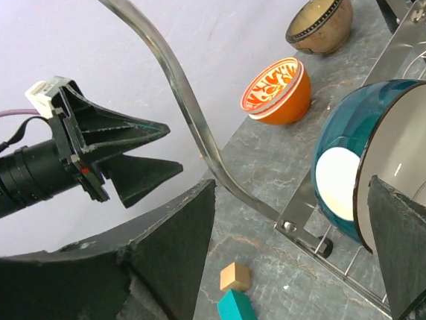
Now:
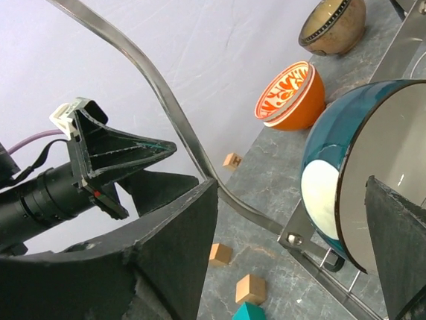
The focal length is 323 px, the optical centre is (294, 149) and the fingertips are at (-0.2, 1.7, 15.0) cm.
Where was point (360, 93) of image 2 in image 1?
[377, 88]
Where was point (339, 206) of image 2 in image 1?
[357, 193]
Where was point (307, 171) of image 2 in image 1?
[323, 158]
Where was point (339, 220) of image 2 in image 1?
[356, 205]
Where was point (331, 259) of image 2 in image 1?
[321, 247]
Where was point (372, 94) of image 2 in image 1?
[388, 90]
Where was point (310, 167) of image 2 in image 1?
[327, 154]
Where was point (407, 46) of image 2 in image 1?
[398, 51]
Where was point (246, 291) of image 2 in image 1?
[231, 278]
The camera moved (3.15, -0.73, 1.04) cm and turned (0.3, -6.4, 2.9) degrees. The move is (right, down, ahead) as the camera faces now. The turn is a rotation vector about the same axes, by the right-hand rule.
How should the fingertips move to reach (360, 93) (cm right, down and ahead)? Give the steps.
Same point in image 1: (377, 88)
Lens distortion: small
Corrected for the turn = (377, 88) rotated by (-0.3, 6.4, -2.9) degrees = (413, 82)
Shift in x = 413 − 360 = 53 px
Pixels from centre = 413 − 294 = 119 px
Depth = (focal length × move right − pixels from centre × move ahead) / shift = (323 × 3.15 − 119 × 1.04) / 53 = (1017.45 − 123.76) / 53 = 893.69 / 53 = 16.9 cm
Right of the camera = (x − centre x) × depth / focal length = (360 − 294) × 16.9 / 323 = 3.5 cm
Down from the camera = (y − centre y) × depth / focal length = (93 − 149) × 16.9 / 323 = -2.9 cm
Offset = (right, down, depth) − fingertips = (3.5, -2.9, 16.9) − (-0.2, 1.7, 15.0) = (3.7, -4.6, 1.9) cm
Between the fingers? no
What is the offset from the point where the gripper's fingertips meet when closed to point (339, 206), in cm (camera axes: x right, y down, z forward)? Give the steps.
Same point in image 1: (357, 193)
Lens distortion: small
Corrected for the turn = (357, 193) rotated by (-0.3, 6.4, -2.9) degrees = (398, 192)
Shift in x = 398 − 339 = 59 px
Pixels from centre = 398 − 294 = 104 px
Depth = (focal length × move right − pixels from centre × move ahead) / shift = (323 × 3.15 − 104 × 1.04) / 59 = (1017.45 − 108.16) / 59 = 909.29 / 59 = 15.4 cm
Right of the camera = (x − centre x) × depth / focal length = (339 − 294) × 15.4 / 323 = 2.1 cm
Down from the camera = (y − centre y) × depth / focal length = (206 − 149) × 15.4 / 323 = 2.7 cm
Offset = (right, down, depth) − fingertips = (2.1, 2.7, 15.4) − (-0.2, 1.7, 15.0) = (2.3, 1.0, 0.4) cm
Between the fingers? maybe
